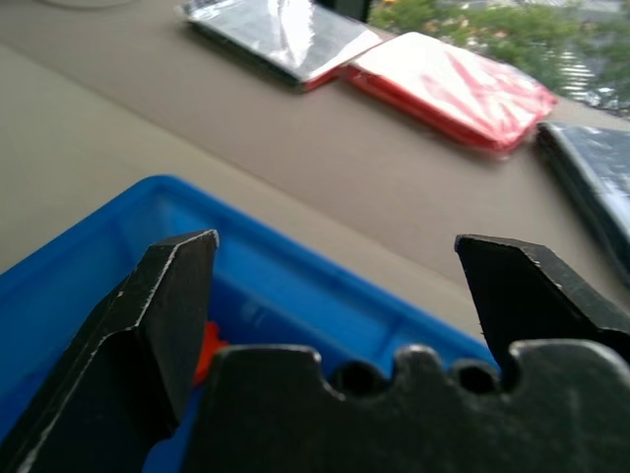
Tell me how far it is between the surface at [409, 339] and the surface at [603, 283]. 20.9 centimeters
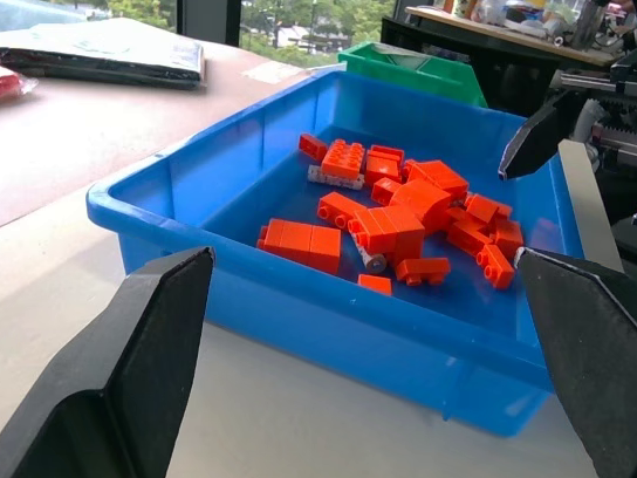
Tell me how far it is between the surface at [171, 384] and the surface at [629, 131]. 26.1 centimeters
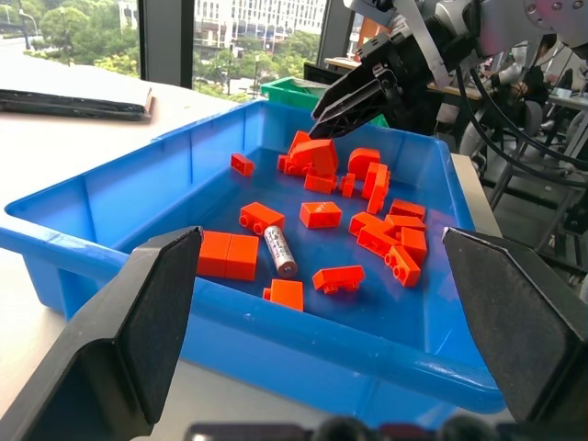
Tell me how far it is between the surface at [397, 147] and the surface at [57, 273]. 36.9 centimeters
